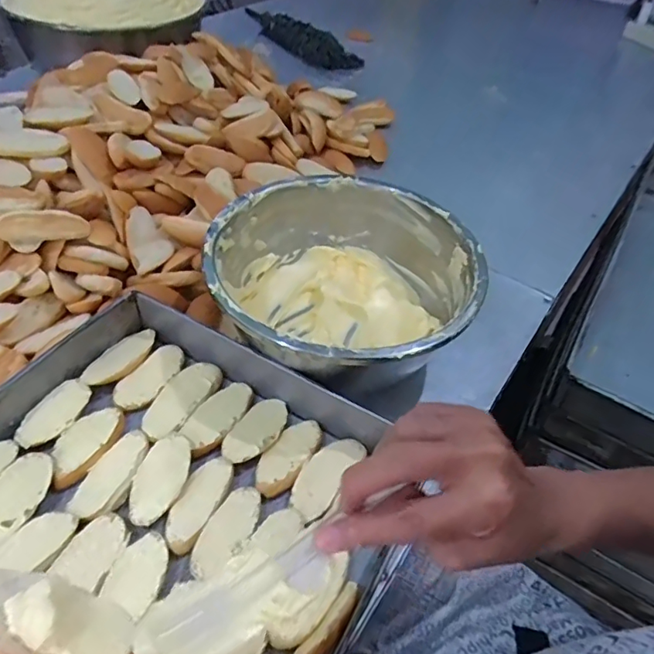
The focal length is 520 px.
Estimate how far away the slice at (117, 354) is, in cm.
55.1
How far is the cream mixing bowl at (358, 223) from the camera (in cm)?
58.1
